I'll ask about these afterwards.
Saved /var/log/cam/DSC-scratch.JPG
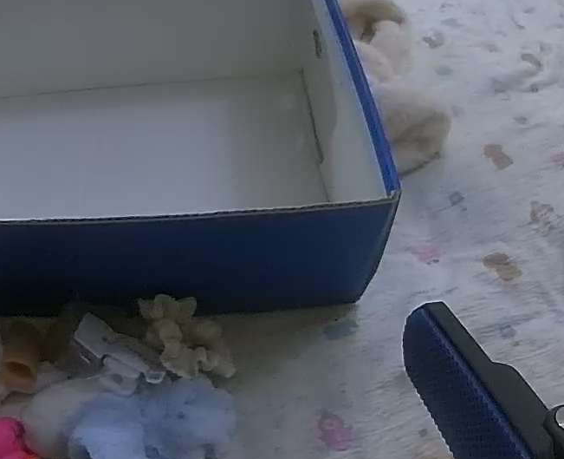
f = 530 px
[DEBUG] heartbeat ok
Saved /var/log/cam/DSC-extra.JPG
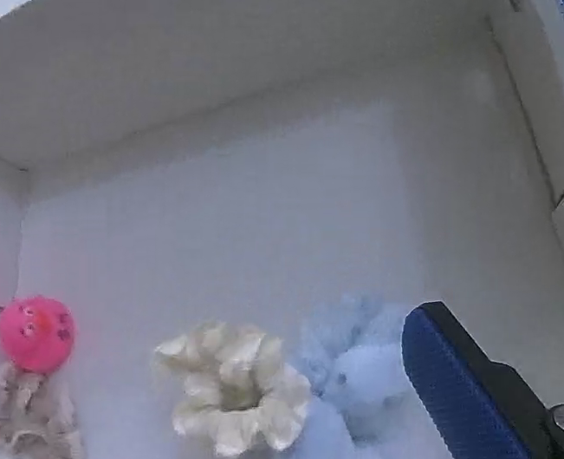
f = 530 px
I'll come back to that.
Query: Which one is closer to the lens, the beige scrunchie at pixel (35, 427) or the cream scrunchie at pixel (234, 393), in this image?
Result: the cream scrunchie
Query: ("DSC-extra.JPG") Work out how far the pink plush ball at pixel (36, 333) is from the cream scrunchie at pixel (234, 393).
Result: 5.5 inches
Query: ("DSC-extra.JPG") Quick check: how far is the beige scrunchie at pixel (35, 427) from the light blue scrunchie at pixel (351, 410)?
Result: 7.4 inches
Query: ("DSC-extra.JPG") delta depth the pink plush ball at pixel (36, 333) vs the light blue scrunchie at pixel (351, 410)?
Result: 3.1 inches
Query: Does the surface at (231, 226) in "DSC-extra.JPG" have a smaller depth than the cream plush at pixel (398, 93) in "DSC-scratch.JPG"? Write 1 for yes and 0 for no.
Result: 1
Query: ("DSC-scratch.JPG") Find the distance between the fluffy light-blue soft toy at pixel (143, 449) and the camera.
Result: 9.1 inches
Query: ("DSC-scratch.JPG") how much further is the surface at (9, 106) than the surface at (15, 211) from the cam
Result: 2.4 inches
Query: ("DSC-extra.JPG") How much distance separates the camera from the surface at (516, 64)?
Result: 8.9 inches
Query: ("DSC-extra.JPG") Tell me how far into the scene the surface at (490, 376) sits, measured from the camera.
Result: 3.5 inches
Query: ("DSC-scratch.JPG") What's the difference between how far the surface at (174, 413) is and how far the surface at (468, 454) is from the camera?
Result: 6.4 inches
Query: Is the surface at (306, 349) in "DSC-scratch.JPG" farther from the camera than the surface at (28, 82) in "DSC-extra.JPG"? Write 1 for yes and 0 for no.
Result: 1
